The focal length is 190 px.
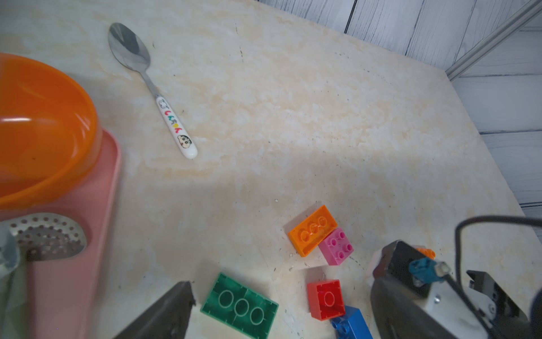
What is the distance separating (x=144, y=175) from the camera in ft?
0.646

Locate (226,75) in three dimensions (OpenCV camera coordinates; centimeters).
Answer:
(-7.7, -14.8, 28.7)

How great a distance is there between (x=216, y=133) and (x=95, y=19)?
203mm

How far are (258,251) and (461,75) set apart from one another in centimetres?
83.9

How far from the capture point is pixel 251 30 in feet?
1.140

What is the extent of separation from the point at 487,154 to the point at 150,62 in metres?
0.804

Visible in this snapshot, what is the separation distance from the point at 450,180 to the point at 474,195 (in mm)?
81

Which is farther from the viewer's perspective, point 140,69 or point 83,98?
point 140,69

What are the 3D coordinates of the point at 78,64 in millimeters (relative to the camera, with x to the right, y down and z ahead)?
(-224, -121, 213)

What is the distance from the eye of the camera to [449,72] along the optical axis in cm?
63.7

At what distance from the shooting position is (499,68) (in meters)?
0.547

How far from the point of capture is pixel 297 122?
0.305 metres

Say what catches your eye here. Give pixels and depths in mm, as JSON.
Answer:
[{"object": "pink brick", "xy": [335, 246], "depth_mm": 229}, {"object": "long green brick", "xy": [238, 305], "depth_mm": 175}]

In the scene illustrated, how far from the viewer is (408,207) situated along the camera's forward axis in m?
0.327

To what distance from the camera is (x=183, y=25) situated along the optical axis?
11.46 inches

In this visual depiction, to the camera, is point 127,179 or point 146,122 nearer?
point 127,179

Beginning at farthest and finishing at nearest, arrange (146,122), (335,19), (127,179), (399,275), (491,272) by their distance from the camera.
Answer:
(335,19)
(491,272)
(146,122)
(127,179)
(399,275)

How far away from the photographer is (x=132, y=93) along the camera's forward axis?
0.735ft
